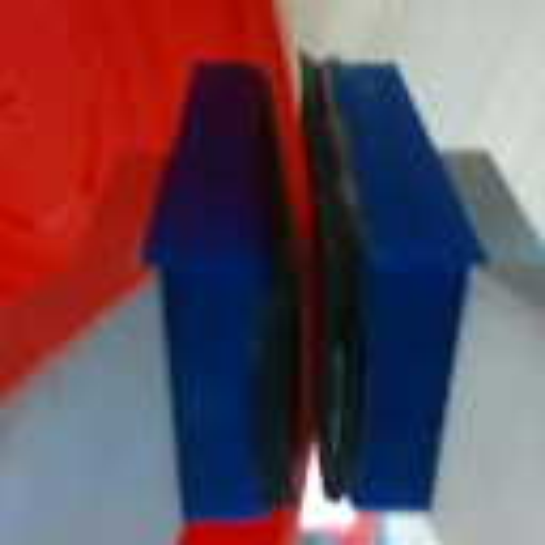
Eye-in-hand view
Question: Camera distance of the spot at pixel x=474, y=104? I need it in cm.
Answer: 32.6

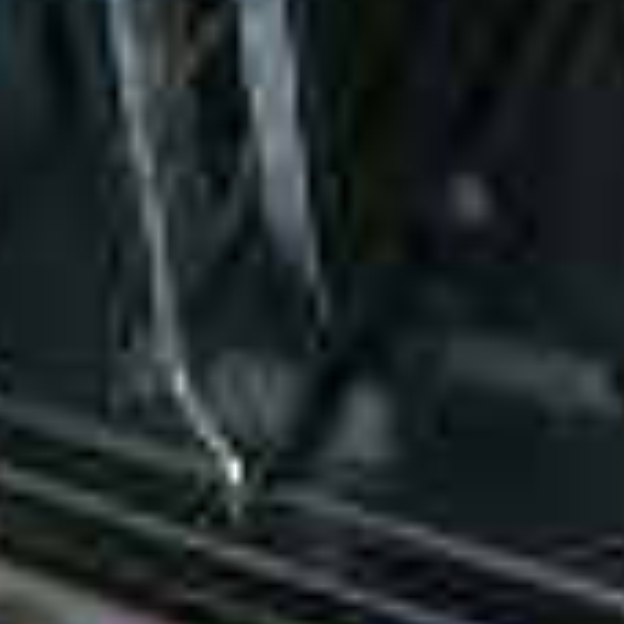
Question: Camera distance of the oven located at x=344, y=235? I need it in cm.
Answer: 26.9

